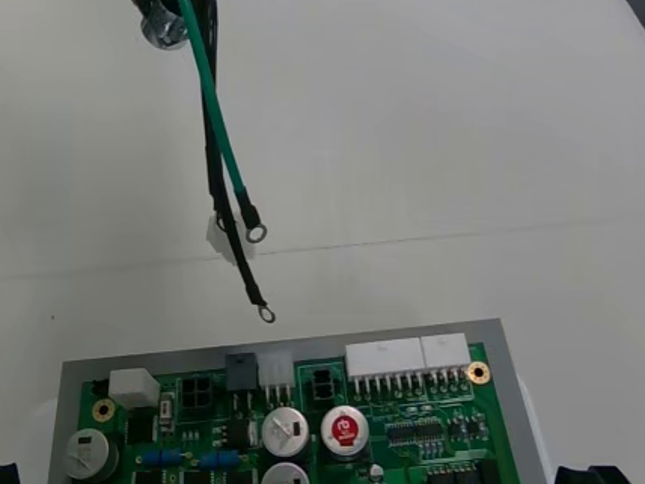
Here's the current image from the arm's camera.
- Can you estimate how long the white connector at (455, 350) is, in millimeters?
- 19 millimeters
